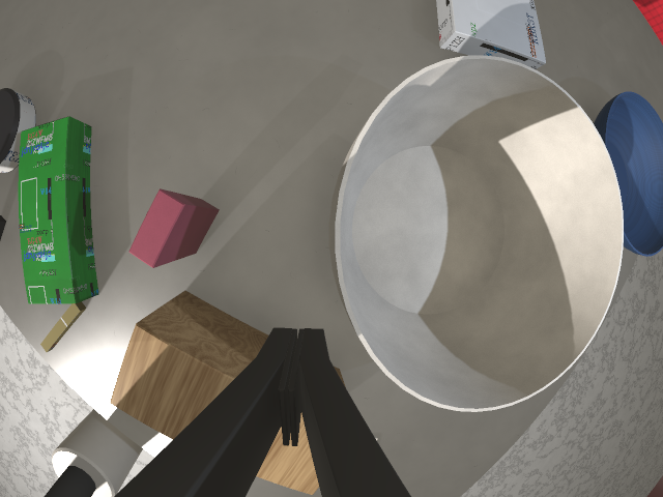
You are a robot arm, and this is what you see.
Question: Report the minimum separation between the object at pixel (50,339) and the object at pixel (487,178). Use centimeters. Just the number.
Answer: 23.5

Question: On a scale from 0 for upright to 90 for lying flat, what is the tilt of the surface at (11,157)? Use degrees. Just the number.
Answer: 1

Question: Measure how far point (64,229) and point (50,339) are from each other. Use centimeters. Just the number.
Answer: 12.4

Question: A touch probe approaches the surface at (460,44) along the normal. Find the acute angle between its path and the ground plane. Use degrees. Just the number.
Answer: 0

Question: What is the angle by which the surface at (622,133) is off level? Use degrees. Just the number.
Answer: 43

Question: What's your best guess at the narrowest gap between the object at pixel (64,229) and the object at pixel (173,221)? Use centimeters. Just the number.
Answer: 8.7

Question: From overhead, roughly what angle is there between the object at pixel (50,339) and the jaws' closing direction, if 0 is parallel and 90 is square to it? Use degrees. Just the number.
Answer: 40

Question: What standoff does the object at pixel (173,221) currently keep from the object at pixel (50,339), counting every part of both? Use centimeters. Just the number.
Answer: 11.9

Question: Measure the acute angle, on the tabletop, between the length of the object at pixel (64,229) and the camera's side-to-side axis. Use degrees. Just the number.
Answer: 87

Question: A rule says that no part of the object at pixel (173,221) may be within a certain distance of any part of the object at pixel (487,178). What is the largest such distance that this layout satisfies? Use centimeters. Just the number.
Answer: 8.0

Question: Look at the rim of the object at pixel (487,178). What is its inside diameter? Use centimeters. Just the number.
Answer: 20.0

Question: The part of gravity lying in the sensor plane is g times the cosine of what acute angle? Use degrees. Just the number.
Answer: 82

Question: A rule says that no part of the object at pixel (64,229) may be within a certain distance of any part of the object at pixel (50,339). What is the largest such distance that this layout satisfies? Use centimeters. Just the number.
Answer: 0.4

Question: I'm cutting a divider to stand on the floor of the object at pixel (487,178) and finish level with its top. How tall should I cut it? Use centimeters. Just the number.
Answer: 11.7

